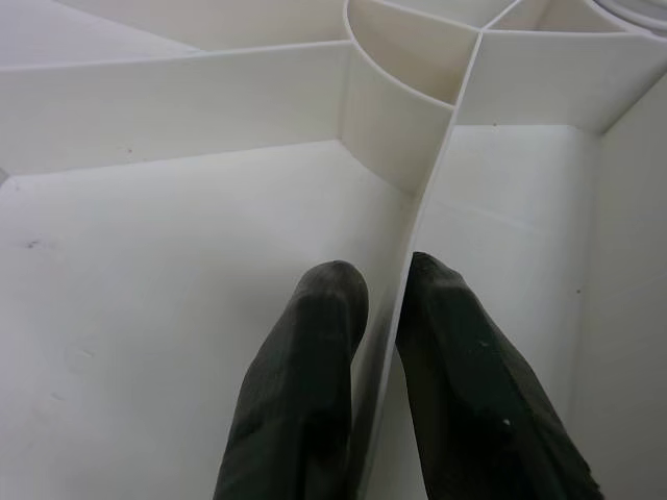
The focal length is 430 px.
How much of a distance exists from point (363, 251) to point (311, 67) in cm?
5.5

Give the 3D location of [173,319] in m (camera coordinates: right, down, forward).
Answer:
(-0.044, 0.019, 0.115)

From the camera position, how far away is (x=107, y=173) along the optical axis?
0.462ft

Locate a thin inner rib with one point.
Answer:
(437,167)

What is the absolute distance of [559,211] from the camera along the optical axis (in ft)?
0.448

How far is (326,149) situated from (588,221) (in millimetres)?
88

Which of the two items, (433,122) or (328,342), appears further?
(433,122)

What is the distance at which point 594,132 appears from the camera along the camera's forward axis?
155 millimetres

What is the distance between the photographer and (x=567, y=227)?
13.3cm

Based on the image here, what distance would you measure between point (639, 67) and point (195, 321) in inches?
6.03

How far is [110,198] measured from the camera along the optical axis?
136mm

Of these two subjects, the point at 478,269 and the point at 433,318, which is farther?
the point at 478,269

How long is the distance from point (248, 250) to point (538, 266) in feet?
0.281

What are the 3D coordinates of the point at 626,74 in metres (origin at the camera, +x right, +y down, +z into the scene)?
(0.092, -0.054, 0.135)

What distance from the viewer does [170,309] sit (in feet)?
0.383

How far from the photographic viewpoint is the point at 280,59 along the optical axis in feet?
0.400

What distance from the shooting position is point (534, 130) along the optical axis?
0.503 feet
